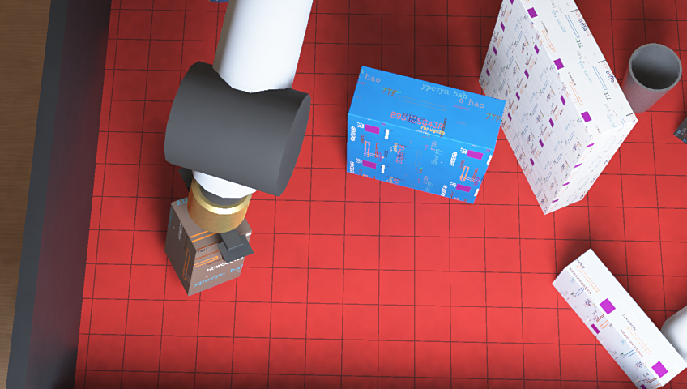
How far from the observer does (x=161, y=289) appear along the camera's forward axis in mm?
1366

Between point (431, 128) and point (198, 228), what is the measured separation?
0.29 metres

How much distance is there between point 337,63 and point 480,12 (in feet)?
0.70

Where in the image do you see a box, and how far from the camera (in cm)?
[618,322], 126.8 cm

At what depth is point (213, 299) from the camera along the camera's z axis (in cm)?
136.2

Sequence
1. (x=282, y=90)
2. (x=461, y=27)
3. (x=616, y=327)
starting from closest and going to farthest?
(x=282, y=90) → (x=616, y=327) → (x=461, y=27)

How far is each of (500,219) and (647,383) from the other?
275 mm

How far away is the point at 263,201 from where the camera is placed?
1.40 m

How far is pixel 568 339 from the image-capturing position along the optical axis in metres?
1.35

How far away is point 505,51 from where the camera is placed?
1300mm

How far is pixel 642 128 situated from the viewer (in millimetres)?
1435

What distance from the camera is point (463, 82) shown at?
4.773 feet

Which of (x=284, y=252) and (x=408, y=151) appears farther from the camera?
(x=284, y=252)

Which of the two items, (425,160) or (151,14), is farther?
(151,14)

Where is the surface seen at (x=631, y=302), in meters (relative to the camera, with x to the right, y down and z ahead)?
(0.342, 0.128, 1.275)

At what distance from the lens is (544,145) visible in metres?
1.29

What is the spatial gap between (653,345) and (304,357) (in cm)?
42.1

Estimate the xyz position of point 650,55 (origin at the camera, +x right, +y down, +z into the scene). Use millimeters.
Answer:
(397, -180, 1390)
